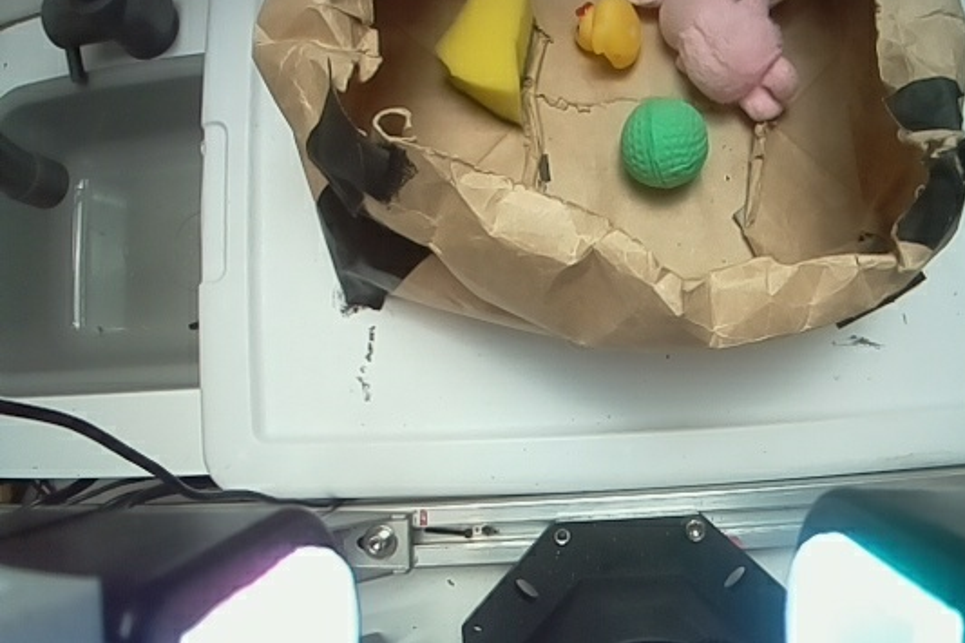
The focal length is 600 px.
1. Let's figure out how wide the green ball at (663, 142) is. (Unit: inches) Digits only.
1.5
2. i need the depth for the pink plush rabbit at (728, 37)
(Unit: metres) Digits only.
0.258
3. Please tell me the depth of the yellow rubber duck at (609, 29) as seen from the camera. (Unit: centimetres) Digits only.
27.5
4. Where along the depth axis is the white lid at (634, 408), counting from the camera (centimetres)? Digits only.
27.4
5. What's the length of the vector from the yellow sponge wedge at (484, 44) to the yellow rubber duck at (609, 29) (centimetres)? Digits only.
5.9
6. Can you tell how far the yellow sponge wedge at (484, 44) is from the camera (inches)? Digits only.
10.5
